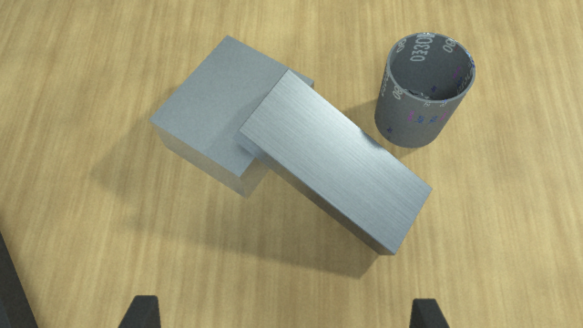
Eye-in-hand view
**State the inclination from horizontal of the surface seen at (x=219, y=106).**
0°

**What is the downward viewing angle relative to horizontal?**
65°

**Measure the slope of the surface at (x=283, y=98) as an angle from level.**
23°

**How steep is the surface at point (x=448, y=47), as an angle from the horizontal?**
88°

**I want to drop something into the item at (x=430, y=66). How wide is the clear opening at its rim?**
0.048m

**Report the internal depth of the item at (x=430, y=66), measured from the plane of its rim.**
0.055m

